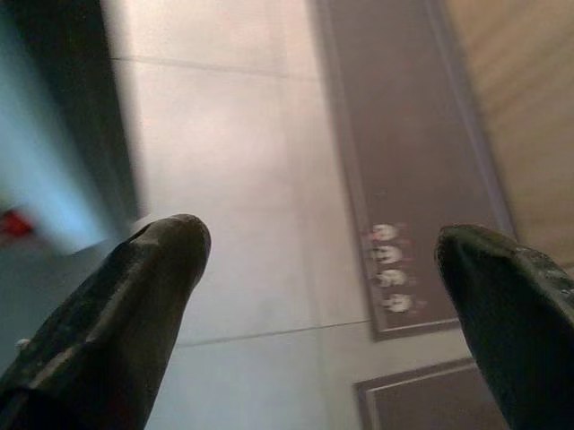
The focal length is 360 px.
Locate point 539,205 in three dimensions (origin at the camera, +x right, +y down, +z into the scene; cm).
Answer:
(61.0, -1.3, 87.3)

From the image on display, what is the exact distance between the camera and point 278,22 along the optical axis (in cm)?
90.2

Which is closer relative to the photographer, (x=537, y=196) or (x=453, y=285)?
(x=453, y=285)

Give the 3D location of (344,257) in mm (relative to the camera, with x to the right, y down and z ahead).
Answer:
(123, 99, 773)

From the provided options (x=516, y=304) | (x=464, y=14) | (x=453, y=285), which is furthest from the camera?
(x=464, y=14)

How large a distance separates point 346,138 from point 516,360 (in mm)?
818

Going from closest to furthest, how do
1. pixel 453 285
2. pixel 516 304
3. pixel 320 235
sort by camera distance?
pixel 516 304
pixel 453 285
pixel 320 235

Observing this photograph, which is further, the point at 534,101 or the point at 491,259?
the point at 534,101

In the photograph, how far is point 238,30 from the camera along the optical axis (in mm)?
861

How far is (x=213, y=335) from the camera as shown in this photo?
65.7 cm

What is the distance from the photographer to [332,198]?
0.809 meters

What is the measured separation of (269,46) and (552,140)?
69.9 cm

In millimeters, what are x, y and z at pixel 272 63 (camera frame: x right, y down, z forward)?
(-36, -354, 868)

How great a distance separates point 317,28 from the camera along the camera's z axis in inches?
36.54

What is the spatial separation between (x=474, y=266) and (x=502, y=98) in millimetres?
1044

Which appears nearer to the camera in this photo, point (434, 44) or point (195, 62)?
point (195, 62)

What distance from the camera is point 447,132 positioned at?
93.7 cm

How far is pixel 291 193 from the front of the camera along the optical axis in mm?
789

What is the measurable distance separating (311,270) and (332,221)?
12.1 cm

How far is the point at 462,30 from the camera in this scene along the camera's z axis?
1.024 m

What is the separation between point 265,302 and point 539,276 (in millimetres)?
659

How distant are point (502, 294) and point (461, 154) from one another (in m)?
0.959

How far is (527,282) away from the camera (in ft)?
0.217
